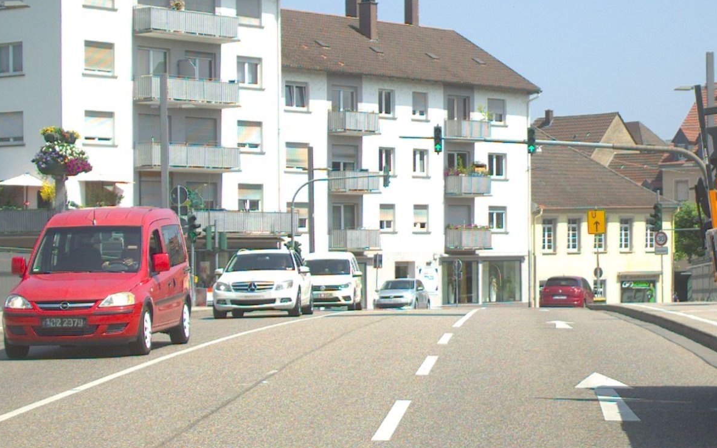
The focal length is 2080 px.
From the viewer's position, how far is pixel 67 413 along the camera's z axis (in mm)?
16215

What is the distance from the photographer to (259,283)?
141ft

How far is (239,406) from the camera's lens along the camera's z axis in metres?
16.4

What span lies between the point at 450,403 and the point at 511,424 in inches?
67.0

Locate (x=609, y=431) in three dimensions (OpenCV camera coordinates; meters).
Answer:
(1.77, 1.45, 14.61)

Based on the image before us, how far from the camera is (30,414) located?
1613cm

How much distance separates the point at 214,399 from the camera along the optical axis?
1715 centimetres

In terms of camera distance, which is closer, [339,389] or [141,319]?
[339,389]

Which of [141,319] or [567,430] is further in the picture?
[141,319]

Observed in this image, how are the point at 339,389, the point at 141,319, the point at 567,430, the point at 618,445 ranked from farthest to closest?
1. the point at 141,319
2. the point at 339,389
3. the point at 567,430
4. the point at 618,445

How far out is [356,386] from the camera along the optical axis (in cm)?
1832

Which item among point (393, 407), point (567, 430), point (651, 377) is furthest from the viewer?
point (651, 377)

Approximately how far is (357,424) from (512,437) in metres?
1.39

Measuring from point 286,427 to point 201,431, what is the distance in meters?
0.70

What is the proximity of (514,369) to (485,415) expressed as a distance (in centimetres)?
500

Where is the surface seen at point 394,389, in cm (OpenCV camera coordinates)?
(31, 142, 1793)

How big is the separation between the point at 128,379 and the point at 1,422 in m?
4.26

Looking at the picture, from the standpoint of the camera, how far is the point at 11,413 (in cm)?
1625

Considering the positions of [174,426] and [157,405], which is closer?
[174,426]

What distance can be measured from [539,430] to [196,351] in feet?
32.3

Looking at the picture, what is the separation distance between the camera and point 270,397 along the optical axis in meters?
17.2

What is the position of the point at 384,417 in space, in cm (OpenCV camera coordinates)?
(19, 143, 1549)

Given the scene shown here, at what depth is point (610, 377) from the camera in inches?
766
